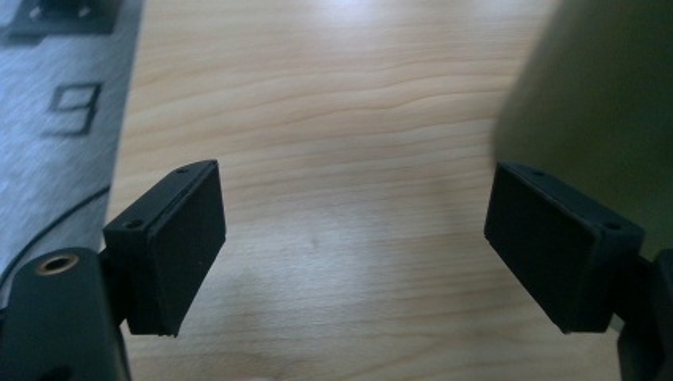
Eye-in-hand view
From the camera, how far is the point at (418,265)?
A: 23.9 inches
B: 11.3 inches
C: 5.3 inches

C: 5.3 inches

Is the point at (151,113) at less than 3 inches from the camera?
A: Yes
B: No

B: No

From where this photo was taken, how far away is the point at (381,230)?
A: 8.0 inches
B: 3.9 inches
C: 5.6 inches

C: 5.6 inches

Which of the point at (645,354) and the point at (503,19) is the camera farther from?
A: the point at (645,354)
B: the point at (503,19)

B: the point at (503,19)

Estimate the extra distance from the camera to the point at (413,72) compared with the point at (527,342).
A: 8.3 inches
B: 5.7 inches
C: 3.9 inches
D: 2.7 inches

D: 2.7 inches

